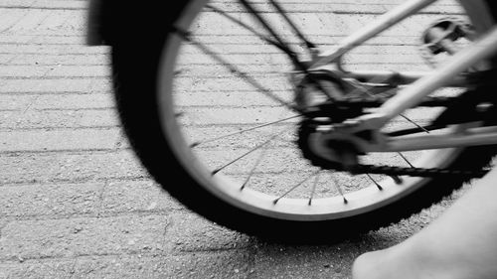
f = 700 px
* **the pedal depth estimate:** 0.817 metres.
